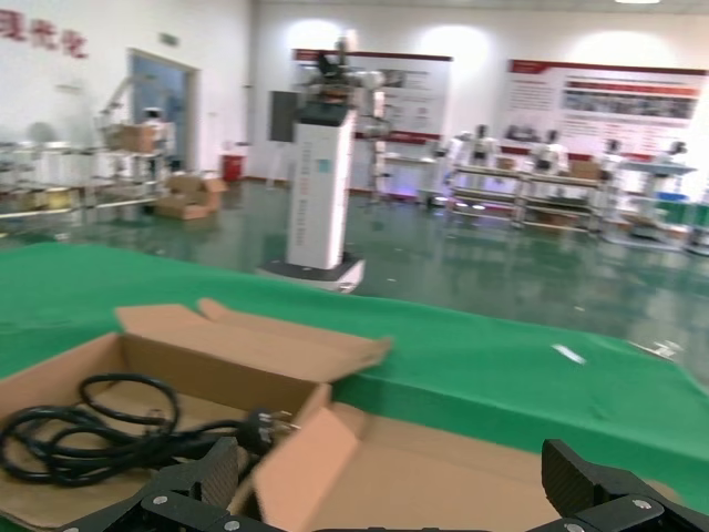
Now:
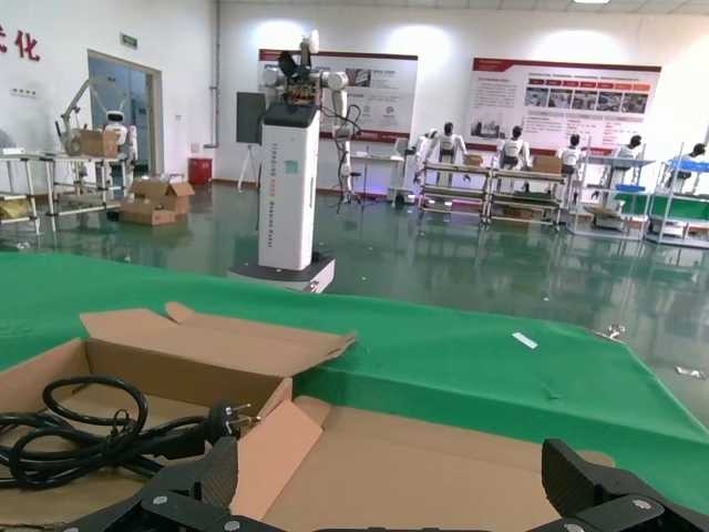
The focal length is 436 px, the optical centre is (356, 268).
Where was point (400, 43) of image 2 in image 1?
[435, 44]
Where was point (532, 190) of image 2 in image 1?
[566, 195]
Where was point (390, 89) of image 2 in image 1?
[423, 90]
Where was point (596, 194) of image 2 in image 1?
[634, 202]
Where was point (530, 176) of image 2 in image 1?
[564, 182]
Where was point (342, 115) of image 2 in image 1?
[375, 115]
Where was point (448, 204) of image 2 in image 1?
[478, 208]
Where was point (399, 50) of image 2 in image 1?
[434, 51]
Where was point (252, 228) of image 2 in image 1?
[280, 226]
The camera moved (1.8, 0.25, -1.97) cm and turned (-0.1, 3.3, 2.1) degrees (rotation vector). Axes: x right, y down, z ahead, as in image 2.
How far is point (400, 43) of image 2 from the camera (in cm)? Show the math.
Same point in image 1: (435, 44)
Lens distortion: small
Without the rotation = (435, 44) rotated by (0.1, -3.3, -2.1) degrees = (401, 43)
Shift in x = 401 - 400 = 1 px, too small to triangulate
Estimated depth: about 601.3 cm
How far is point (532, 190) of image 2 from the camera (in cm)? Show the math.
Same point in image 1: (566, 195)
Lens distortion: small
Without the rotation = (566, 195) rotated by (0.1, -3.3, -2.1) degrees = (533, 189)
Shift in x = 533 - 532 = 1 px, too small to triangulate
Estimated depth: about 575.8 cm
